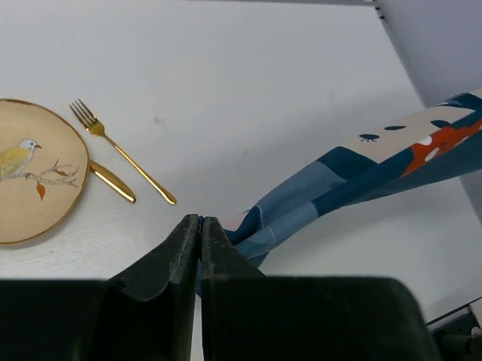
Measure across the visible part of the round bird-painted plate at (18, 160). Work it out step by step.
Physical span ~ 19.5 cm
Opposite edges: (17, 100), (17, 241)
Span in pixels = 241 - 100 = 141 px
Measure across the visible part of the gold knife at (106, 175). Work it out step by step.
Physical span ~ 8.4 cm
Opposite edges: (90, 162), (135, 199)
Span in pixels = sqrt((135 - 90)**2 + (199 - 162)**2) = 58 px
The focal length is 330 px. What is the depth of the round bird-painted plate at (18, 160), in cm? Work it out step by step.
Distance from the camera = focal length * physical span / span in pixels = 330 * 19.5 / 141 = 45.6 cm
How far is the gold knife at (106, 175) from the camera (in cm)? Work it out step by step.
Distance from the camera = focal length * physical span / span in pixels = 330 * 8.4 / 58 = 47.8 cm
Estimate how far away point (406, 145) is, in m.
0.184
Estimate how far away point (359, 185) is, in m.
0.172
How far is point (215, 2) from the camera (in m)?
0.662
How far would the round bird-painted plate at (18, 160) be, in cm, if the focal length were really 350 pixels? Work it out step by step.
Distance from the camera = focal length * physical span / span in pixels = 350 * 19.5 / 141 = 48.4 cm
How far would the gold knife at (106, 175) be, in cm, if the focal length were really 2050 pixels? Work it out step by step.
Distance from the camera = focal length * physical span / span in pixels = 2050 * 8.4 / 58 = 296.9 cm
